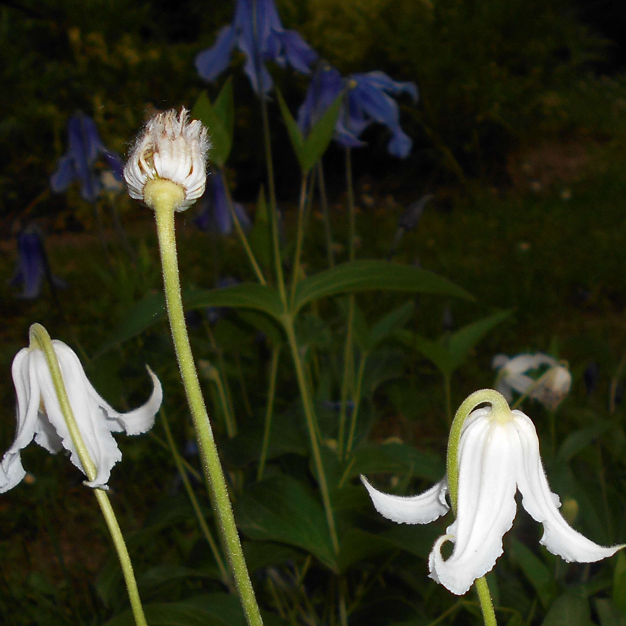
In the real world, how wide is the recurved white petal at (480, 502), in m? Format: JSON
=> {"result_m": 0.013}
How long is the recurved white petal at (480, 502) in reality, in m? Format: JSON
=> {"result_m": 0.040}
